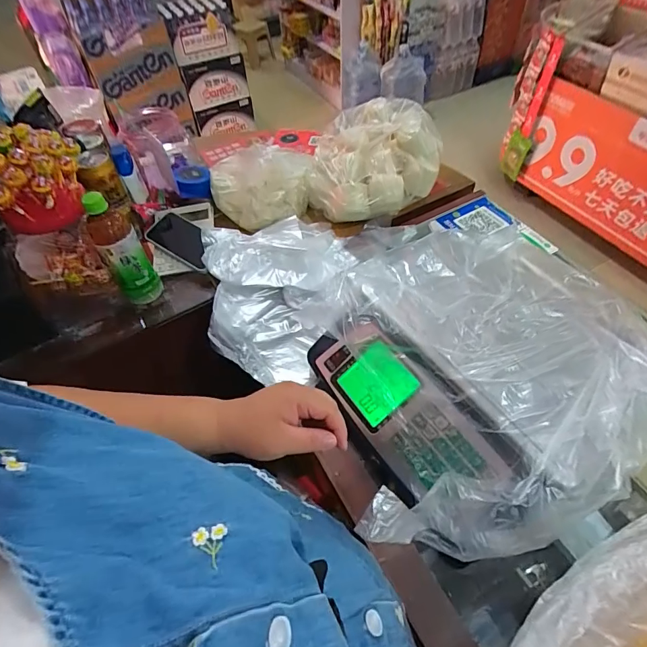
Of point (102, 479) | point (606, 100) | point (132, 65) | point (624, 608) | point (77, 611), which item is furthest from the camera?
point (132, 65)

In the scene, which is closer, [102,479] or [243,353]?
[102,479]

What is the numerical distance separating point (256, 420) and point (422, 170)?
0.572 m

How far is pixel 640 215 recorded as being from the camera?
1.755 meters

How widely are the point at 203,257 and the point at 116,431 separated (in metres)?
0.539

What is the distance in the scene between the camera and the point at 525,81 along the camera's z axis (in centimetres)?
194.7

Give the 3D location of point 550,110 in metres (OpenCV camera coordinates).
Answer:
(1.090, -1.022, 1.957)

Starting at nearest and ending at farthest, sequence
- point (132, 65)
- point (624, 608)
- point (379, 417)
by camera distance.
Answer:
point (624, 608) < point (379, 417) < point (132, 65)

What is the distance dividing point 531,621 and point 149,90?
262.0cm

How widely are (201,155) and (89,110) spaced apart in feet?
0.886

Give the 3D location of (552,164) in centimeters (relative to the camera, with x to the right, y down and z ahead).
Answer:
(115.4, -79.8, 204.7)

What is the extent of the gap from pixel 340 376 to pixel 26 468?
0.426 meters

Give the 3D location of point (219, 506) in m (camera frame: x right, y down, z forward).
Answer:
(-0.063, 0.112, 0.248)

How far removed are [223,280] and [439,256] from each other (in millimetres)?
381

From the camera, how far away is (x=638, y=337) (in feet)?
1.607

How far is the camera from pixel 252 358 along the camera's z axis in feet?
2.147

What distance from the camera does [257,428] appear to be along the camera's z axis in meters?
0.391

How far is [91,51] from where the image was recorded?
1.950 m

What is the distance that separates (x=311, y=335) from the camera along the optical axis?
2.254 feet

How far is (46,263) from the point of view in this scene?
71.3 centimetres

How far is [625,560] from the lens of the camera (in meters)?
0.347

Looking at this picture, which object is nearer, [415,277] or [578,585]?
[578,585]

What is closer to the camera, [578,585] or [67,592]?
[67,592]
